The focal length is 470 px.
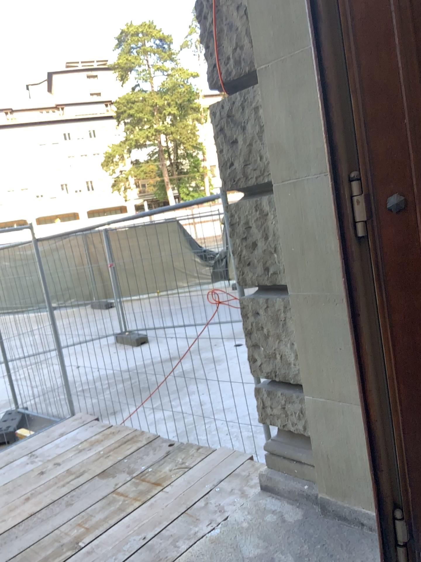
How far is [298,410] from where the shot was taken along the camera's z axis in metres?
2.42

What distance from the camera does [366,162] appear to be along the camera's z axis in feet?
5.46

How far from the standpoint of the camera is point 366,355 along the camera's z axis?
1782 millimetres

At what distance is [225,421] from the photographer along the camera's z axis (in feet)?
14.1

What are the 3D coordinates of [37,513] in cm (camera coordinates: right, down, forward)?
(-103, 143, 281)

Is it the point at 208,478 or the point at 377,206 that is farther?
the point at 208,478

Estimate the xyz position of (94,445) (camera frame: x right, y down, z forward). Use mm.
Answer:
(-881, 1304, 3586)

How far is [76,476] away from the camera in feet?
10.4

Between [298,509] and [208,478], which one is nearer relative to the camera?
[298,509]

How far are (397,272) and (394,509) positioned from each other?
96cm

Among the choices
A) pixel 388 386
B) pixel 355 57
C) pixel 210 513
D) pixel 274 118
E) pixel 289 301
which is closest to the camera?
pixel 355 57

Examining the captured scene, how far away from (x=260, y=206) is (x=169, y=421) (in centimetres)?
292

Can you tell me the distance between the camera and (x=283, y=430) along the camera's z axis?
252cm

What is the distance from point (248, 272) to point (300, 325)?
41cm

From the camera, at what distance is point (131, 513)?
262cm

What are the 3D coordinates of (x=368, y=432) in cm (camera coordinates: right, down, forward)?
(68, 68, 201)

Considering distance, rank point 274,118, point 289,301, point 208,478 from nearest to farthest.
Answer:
point 274,118, point 289,301, point 208,478

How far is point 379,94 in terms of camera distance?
1599 mm

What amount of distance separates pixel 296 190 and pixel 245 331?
851mm

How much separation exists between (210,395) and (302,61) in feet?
12.4

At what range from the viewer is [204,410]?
15.2 feet

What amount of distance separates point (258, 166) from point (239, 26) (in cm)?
64
